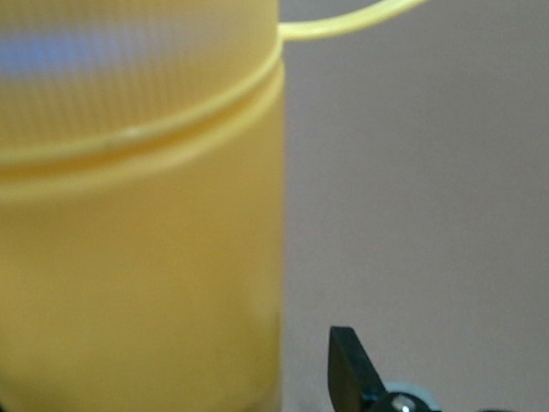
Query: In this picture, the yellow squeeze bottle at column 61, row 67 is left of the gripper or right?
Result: Left
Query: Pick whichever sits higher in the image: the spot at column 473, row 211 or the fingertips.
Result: The spot at column 473, row 211
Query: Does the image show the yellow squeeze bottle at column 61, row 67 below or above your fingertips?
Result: Above
